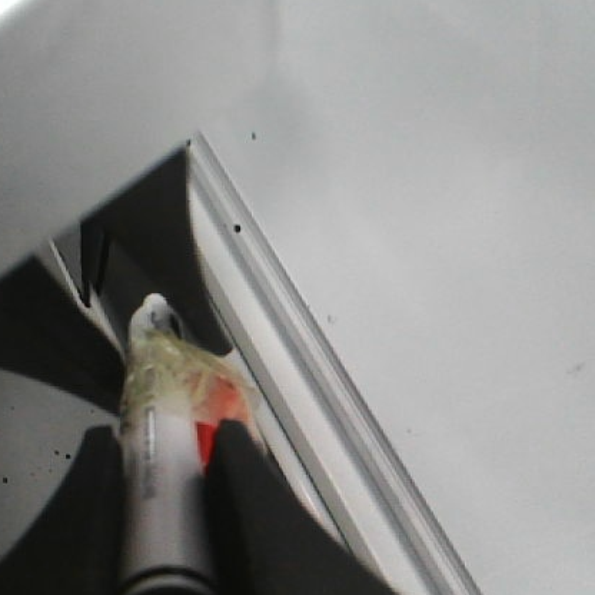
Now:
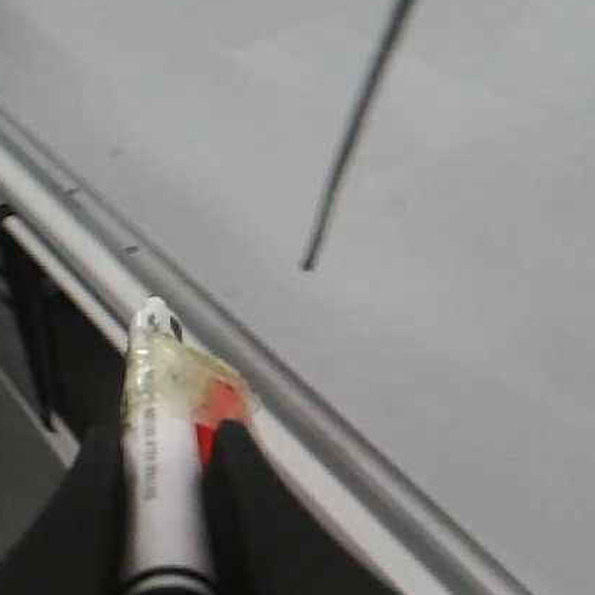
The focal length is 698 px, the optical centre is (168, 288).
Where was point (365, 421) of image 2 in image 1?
[440, 489]
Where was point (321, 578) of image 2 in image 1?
on the gripper
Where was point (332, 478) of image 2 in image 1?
[382, 502]
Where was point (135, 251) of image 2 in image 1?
[238, 228]
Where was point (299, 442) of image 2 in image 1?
[358, 458]
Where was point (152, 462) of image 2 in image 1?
moved
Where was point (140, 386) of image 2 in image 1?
moved
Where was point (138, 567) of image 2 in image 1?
moved
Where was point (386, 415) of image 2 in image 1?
[466, 498]
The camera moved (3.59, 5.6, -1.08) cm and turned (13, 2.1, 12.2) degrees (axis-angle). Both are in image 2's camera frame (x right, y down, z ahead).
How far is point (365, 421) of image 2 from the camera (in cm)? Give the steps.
In image 1: (440, 489)
Lens distortion: small
Without the rotation = (440, 489) rotated by (-13, -2.1, -12.2) degrees = (489, 603)
Parallax in y = 603 - 421 = 182 px
Pixels from centre = 603 - 288 = 315 px
Depth = (focal length × move down - pixels from centre × move ahead) / parallax = (698 × 5.6 - 315 × (-1.08)) / 182 = (3908.8 - (-340.2)) / 182 = 4249 / 182 = 23.3 cm
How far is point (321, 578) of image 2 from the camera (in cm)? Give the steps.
In image 1: it moves with the camera, so can't triangulate
Depth ≈ 7.1 cm
